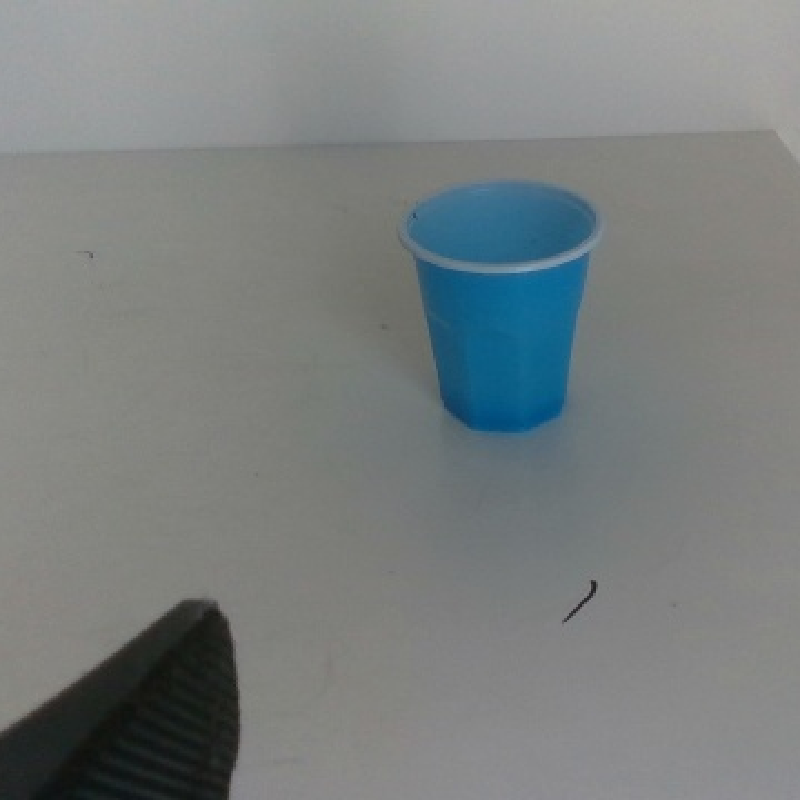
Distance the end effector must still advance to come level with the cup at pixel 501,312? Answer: ~0.228 meters.
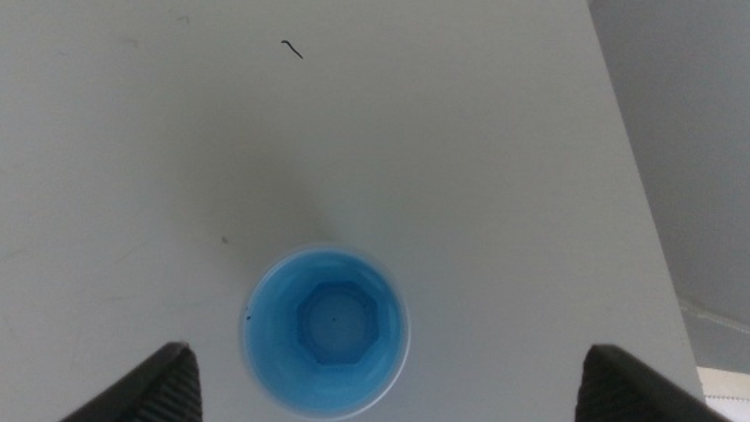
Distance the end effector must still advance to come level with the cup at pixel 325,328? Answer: ~0.199 meters.
